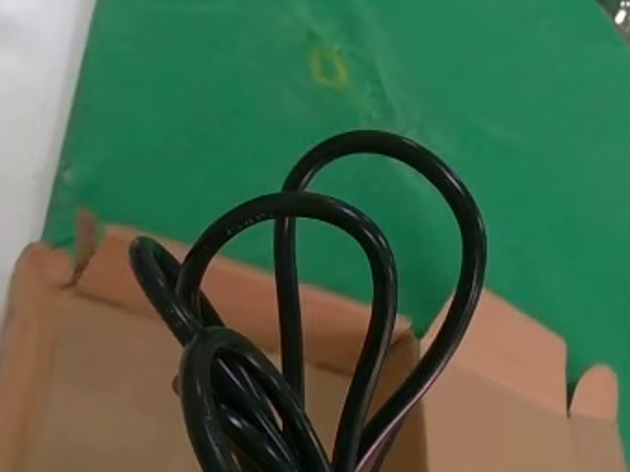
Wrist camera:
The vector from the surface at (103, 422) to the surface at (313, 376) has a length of 0.125 m.
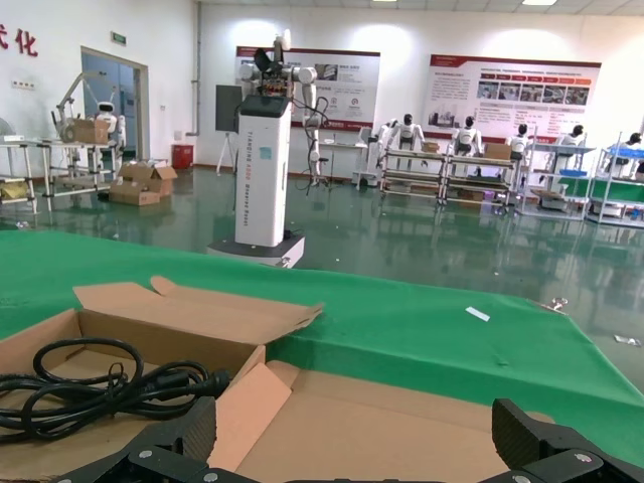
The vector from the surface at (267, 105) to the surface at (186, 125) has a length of 5.052 m.
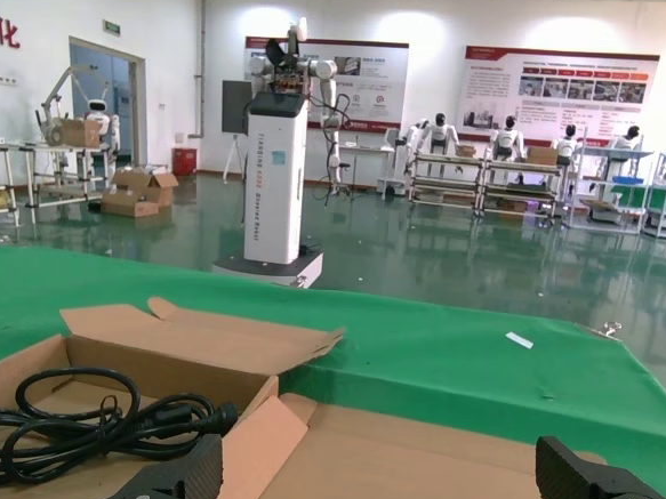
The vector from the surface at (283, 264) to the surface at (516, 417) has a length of 2.261 m.
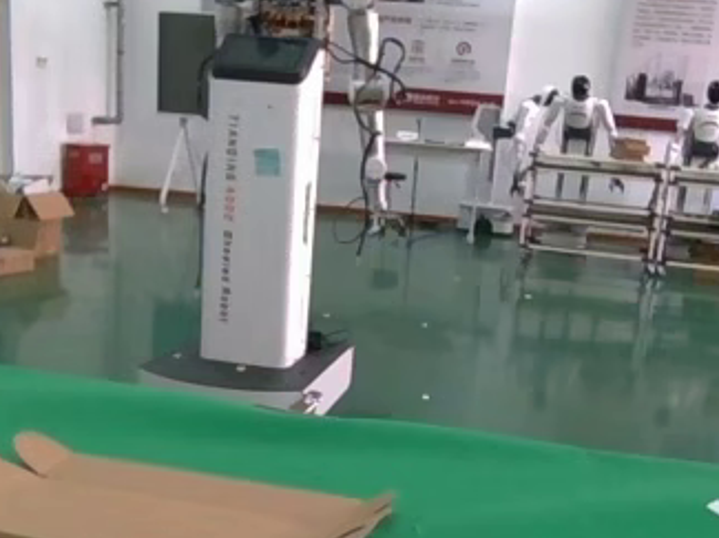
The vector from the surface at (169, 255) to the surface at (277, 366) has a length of 3.023 m.
